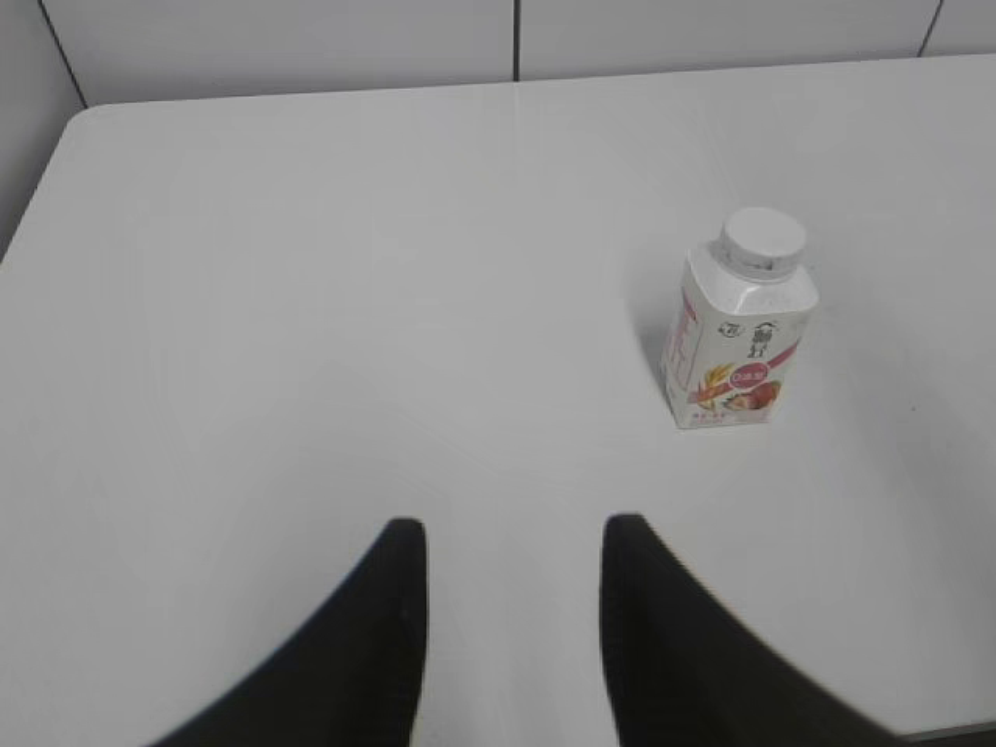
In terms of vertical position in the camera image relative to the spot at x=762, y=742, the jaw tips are further up.
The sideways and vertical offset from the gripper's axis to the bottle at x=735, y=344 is 0.109 m right and 0.054 m down.
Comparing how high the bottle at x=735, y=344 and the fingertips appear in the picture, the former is higher.
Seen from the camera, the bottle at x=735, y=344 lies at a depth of 0.367 m.
